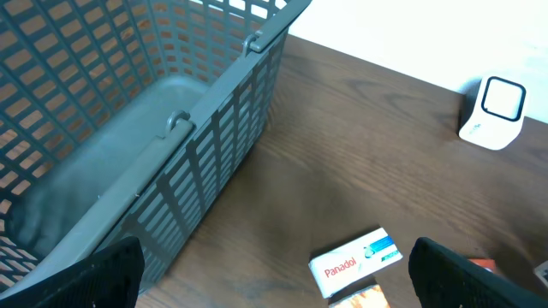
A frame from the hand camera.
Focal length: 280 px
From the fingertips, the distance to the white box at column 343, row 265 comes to 13.0 inches.
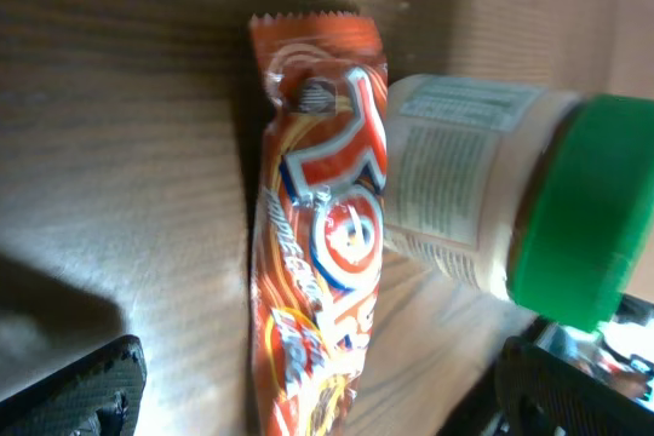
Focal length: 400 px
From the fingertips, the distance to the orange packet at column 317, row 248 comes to 1.1 inches.
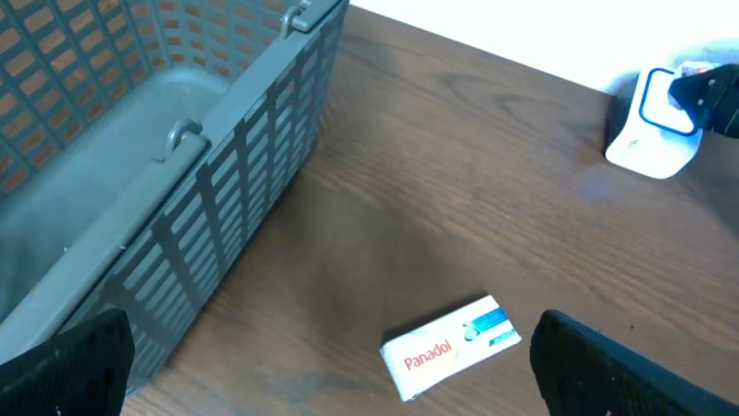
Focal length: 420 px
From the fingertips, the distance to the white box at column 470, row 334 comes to 13.7 inches.
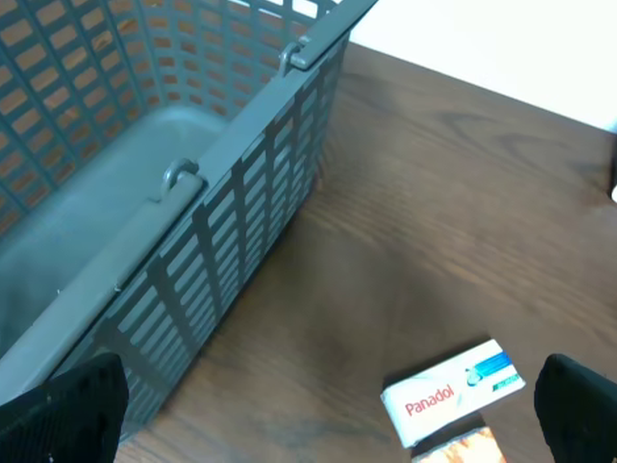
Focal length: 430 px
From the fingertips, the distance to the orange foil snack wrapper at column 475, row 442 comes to 13.4 inches.
